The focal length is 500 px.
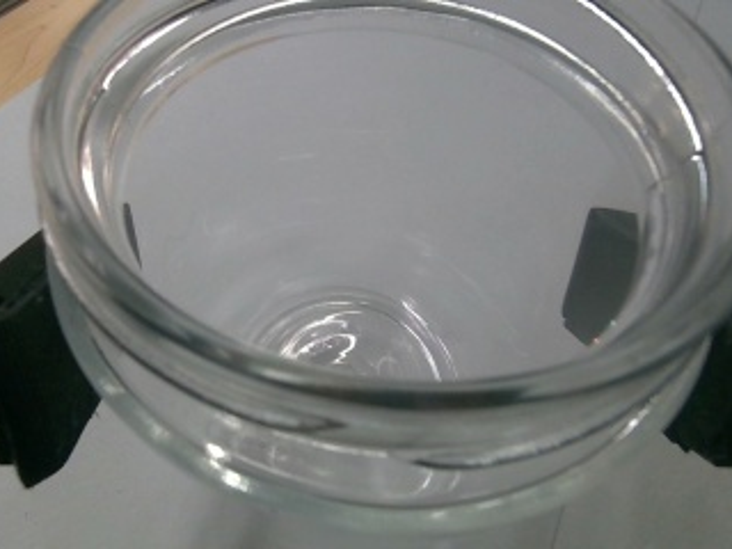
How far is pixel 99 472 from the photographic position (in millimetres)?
151

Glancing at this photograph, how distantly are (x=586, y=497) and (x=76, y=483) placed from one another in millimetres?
160

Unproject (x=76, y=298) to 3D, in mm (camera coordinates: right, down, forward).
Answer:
(-42, 3, 69)

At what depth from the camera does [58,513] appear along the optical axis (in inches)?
5.64

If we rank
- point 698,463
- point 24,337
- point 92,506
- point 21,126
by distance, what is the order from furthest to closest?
point 21,126, point 698,463, point 92,506, point 24,337

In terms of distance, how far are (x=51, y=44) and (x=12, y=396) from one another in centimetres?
31.2

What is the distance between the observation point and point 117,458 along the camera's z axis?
153mm

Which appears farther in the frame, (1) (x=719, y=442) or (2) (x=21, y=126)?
(2) (x=21, y=126)

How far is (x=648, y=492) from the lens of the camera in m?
0.162

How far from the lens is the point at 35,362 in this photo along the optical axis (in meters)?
0.068

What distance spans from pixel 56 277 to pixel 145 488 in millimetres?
106

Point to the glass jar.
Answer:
(390, 229)

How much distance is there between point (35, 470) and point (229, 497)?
0.090 m

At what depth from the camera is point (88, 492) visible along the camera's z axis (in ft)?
0.483

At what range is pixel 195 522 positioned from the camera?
146 mm

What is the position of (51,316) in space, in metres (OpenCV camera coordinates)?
(-0.047, 0.006, 0.070)

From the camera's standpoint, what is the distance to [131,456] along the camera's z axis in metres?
0.154

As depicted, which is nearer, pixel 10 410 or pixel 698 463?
pixel 10 410
